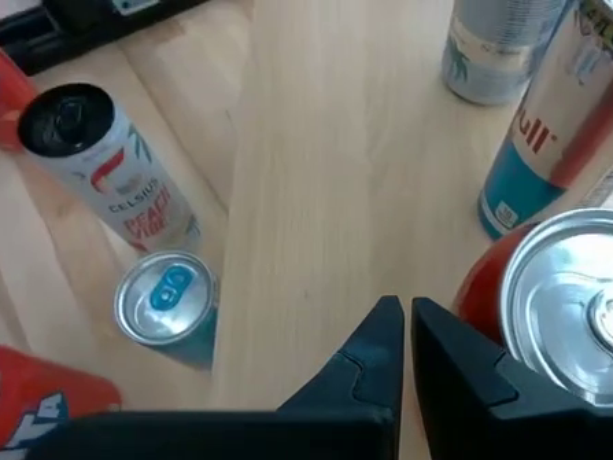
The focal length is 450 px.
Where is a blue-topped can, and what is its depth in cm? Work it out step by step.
Location: (166, 290)
Edge pixels: (161, 352), (170, 251)
Apparent size = √((170 - 161)² + (352 - 251)²) = 101 px
Actual size ≈ 5.4 cm
Distance from the camera = focal length · actual size / apparent size = 450 · 5.4 / 101 = 24.1 cm
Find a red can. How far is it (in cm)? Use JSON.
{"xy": [8, 393], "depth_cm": 22.7}
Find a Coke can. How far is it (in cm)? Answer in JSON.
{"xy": [605, 302], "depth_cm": 9.9}
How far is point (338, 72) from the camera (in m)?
0.29
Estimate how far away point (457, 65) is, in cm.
26.3
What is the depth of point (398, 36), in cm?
30.4
